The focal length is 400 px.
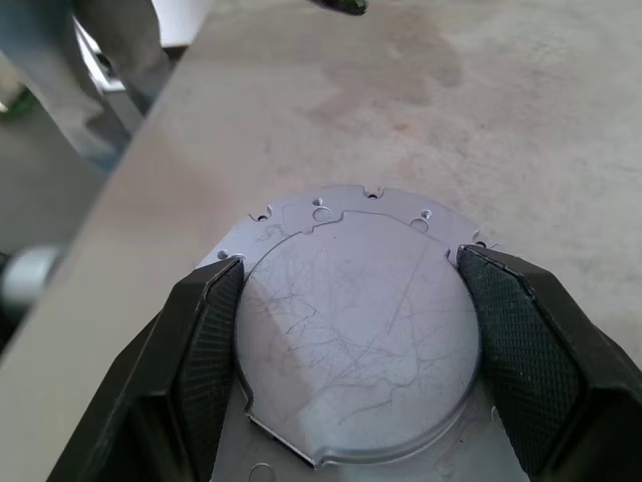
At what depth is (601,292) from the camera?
0.134m

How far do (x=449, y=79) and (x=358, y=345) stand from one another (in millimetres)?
179

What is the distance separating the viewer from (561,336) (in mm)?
62

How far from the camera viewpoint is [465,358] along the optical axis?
0.086m

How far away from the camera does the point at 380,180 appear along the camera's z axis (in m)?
0.178

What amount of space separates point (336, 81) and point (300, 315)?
0.559 feet

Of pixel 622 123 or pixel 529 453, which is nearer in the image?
pixel 529 453

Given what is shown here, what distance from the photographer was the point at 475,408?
81mm

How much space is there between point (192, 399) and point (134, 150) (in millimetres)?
177

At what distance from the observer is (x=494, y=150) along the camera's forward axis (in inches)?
7.07

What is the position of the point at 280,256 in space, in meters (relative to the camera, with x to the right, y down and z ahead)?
(-0.010, 0.004, 0.103)

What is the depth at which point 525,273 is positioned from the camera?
2.99 inches

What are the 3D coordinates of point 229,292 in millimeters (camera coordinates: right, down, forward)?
(-20, 12, 88)

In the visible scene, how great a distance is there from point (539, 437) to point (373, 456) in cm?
2.9

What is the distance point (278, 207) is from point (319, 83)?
13.8cm

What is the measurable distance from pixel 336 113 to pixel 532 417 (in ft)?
0.566

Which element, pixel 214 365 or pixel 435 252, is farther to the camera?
pixel 435 252

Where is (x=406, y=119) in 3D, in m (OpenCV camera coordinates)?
(0.045, -0.061, 0.199)

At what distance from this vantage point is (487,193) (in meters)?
0.166

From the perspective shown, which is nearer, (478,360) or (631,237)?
(478,360)

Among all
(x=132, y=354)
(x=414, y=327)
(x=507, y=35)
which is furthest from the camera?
(x=507, y=35)

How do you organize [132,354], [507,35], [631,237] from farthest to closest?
[507,35] > [631,237] > [132,354]

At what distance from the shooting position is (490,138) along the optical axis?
7.25 inches
